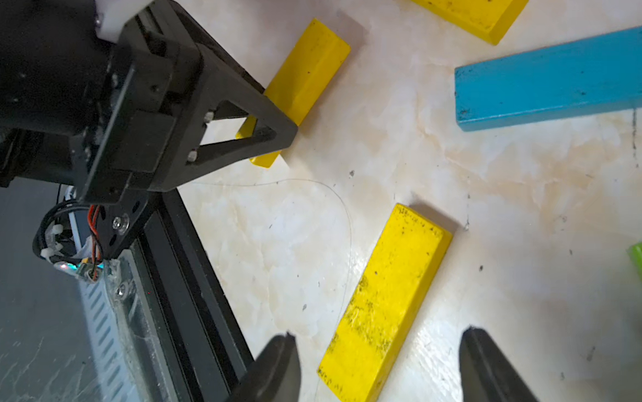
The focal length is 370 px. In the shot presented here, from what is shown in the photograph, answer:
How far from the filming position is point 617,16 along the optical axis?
0.474 feet

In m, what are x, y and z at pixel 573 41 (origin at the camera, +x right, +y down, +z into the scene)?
(0.114, -0.066, 0.143)

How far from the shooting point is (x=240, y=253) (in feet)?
0.90

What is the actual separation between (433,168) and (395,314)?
0.07m

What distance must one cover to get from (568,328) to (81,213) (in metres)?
0.44

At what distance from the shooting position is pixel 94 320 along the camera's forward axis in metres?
0.36

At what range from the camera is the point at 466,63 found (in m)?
0.19

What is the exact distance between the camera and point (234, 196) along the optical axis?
28.8cm

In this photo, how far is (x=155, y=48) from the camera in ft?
0.52

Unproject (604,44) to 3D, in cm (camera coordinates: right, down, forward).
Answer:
(12.3, -6.2, 13.5)

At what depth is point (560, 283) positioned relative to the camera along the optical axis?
15.1 centimetres

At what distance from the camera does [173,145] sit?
0.573ft

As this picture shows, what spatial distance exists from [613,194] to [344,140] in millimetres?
147

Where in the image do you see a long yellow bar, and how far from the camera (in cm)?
(386, 306), 18.4 cm

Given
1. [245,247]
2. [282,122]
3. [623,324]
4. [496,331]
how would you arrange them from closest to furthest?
[623,324] → [496,331] → [282,122] → [245,247]

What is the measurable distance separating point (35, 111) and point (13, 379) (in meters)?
0.37

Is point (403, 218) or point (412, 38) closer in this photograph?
point (403, 218)

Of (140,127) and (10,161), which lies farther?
(10,161)
